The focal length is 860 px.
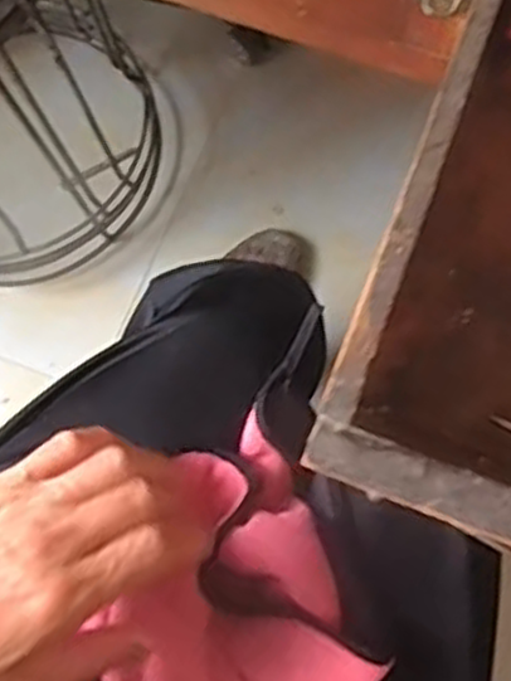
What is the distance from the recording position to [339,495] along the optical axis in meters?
0.527

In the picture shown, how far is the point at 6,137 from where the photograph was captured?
1077 millimetres

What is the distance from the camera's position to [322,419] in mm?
315

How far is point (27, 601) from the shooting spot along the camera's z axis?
377mm

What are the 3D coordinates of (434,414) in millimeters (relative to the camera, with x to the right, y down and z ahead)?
(81, 32, 396)

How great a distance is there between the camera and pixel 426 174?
314 millimetres

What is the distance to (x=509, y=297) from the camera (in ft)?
1.296

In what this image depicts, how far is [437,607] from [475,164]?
0.839 ft

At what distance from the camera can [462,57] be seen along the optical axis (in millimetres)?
314

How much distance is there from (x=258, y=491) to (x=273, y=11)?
0.274 m

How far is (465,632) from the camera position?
0.507m

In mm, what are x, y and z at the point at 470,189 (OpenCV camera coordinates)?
(101, -70, 394)

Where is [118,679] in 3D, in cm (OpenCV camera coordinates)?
(-6.4, 15.9, 46.9)

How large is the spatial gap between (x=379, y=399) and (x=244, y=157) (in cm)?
71.6

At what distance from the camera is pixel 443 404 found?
39.6 cm
